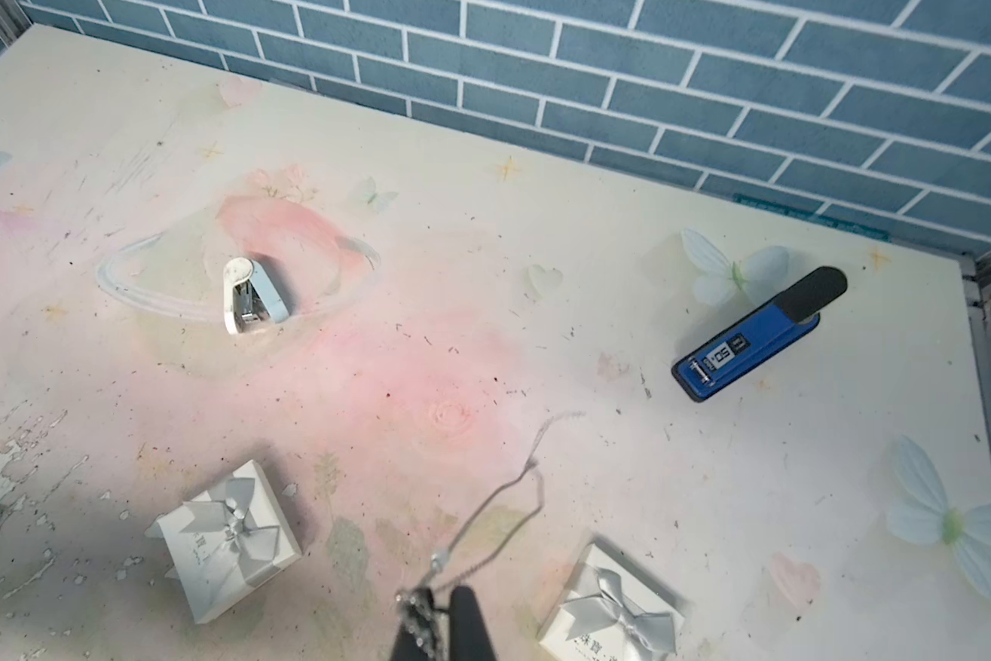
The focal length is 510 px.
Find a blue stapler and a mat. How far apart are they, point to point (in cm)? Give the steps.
Blue stapler: at (753, 335), depth ≈ 44.1 cm
Mat: at (62, 415), depth ≈ 43.7 cm
Offset across the image ≈ 59.9 cm
Depth offset = 44.1 - 43.7 = 0.4 cm
Straight-line distance = √(offset across the image² + depth offset²) = √(59.9² + 0.4²) = 59.9 cm
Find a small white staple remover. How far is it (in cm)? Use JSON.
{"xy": [252, 299], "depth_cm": 47.3}
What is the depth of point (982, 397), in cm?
46.5
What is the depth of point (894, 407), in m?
0.457
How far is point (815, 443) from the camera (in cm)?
44.0
